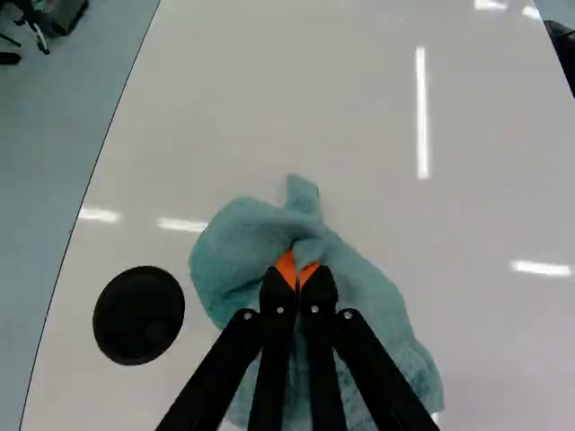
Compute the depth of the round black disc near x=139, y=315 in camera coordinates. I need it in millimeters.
202 mm
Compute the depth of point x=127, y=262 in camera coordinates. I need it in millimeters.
217 mm
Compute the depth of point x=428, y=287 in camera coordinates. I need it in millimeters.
207 mm
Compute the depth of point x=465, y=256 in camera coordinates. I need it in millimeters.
215 mm
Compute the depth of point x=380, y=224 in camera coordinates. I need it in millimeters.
224 mm
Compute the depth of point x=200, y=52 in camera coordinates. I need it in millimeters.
285 mm
